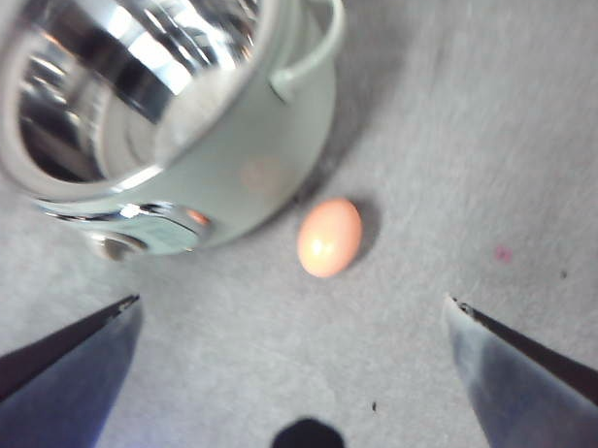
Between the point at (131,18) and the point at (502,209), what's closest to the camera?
point at (502,209)
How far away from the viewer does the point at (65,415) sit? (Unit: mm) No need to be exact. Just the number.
92
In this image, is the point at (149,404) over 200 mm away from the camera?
Yes
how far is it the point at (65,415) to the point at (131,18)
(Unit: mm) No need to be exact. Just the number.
355
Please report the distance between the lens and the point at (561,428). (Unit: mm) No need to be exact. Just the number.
85
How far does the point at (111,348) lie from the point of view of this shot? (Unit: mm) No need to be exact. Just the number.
108
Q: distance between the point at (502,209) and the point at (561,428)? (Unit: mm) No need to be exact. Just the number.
237
